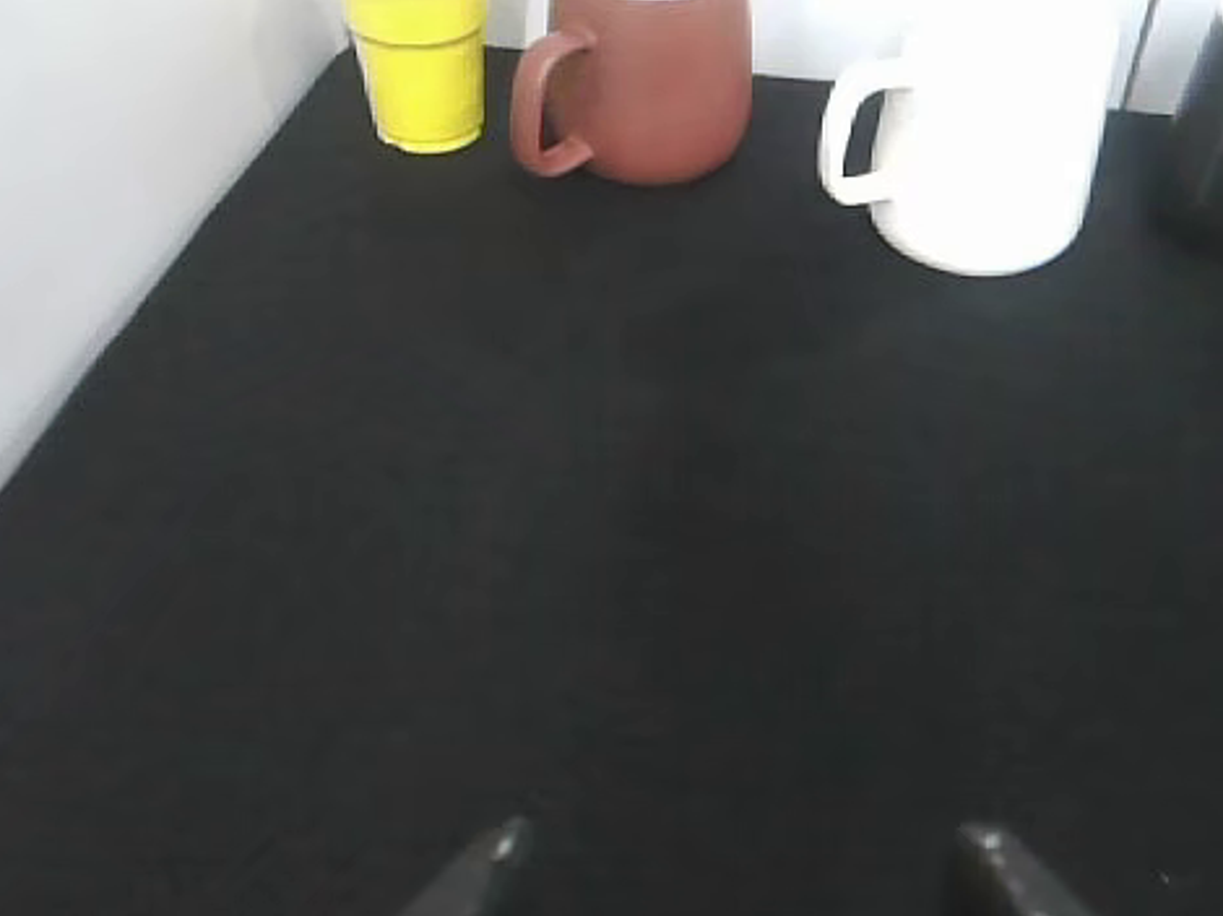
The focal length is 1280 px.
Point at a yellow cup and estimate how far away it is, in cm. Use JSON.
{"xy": [420, 71], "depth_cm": 54.7}
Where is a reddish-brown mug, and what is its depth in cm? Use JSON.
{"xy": [646, 87], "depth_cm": 53.3}
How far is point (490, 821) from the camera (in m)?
0.33
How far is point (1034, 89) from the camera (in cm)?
47.0
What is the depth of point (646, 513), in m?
0.41
